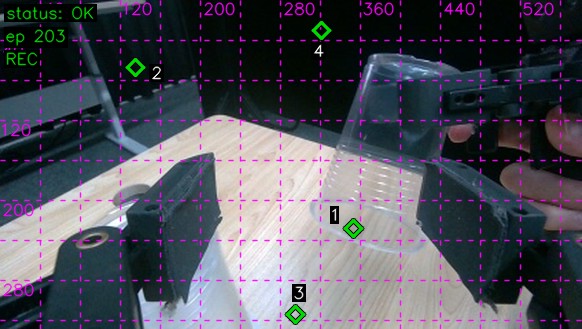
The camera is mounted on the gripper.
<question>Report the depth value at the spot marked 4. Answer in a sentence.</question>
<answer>From the lens, the spot marked 4 is about 1069 mm away.</answer>
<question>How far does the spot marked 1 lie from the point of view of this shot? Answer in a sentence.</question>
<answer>In camera coordinates, the spot marked 1 has a depth of 158 mm.</answer>
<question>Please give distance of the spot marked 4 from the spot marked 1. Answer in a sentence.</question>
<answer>Going straight from the spot marked 4 to the spot marked 1 covers 1050 mm.</answer>
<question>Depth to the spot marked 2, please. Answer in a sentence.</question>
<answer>In camera coordinates, the spot marked 2 has a depth of 2079 mm.</answer>
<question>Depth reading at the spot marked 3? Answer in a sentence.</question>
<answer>The spot marked 3 has a depth from the camera of 266 mm.</answer>
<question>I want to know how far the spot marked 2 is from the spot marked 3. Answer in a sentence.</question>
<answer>Taking depth into account, the spot marked 2 and the spot marked 3 are 2271 mm apart.</answer>
